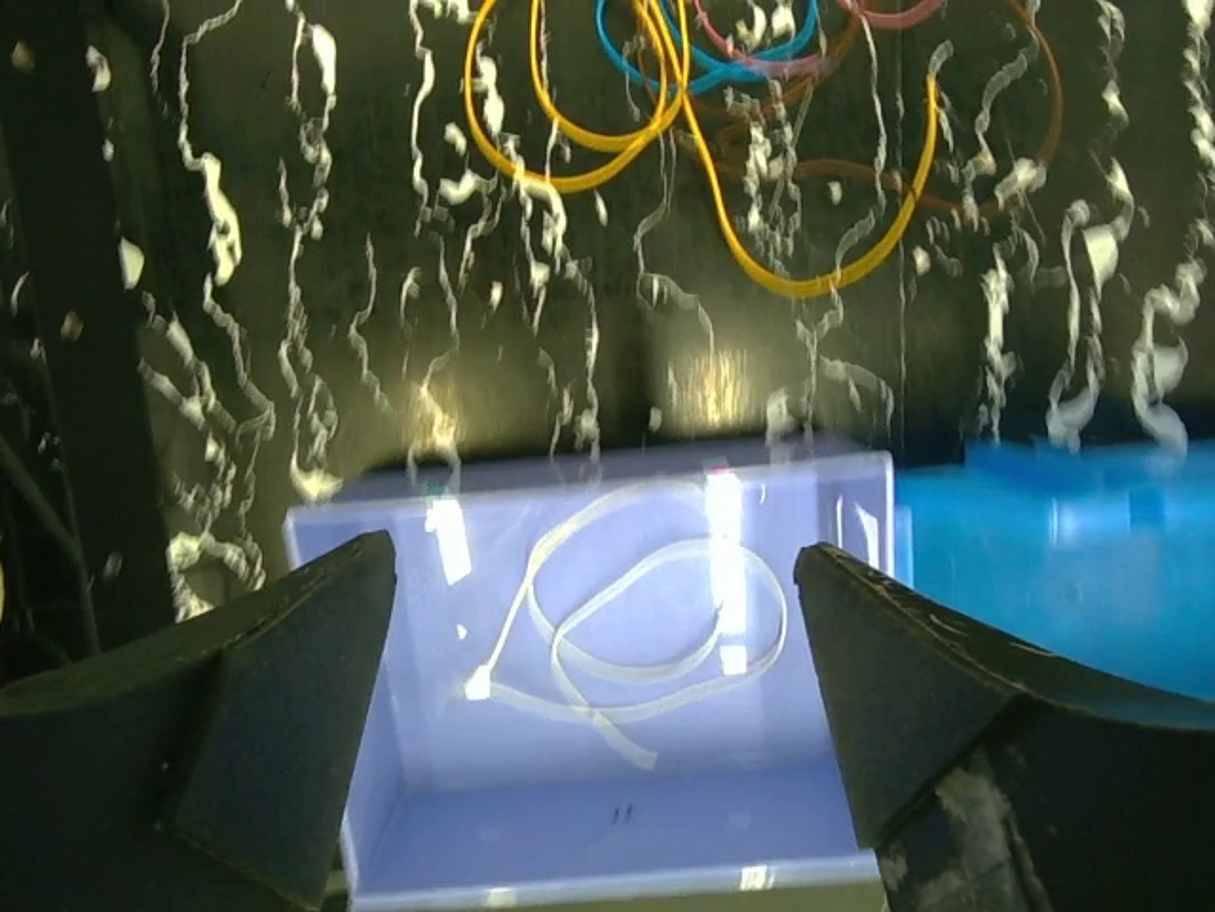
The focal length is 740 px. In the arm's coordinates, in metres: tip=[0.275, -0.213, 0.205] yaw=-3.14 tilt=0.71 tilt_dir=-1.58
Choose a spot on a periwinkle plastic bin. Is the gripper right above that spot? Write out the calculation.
Periwinkle plastic bin: pixel (490, 797)
Spot straight below the gripper: (599, 441)
Error right in the image ≈ -0.050 m
Error up in the image ≈ -0.172 m
Image right, in the arm's axes = (cos(yaw), sin(yaw)) = (cos(-3.14), sin(-3.14)) = (-1.000, -0.002)
Image up, in the arm's axes = (-sin(yaw), cos(yaw)) = (0.002, -1.000)
Move = error right · image right + error up · image up = -0.050 · (-1.000, -0.002) + (-0.172) · (0.002, -1.000) = (0.050, 0.172) m
Goal = tip + move = (0.275, -0.213) + (0.050, 0.172) = (0.325, -0.041) m
Length of the move = √(0.050² + 0.172²) = 0.179 m
Lined up (within 0.02 m)? 0.179 ≥ 0.02, so no
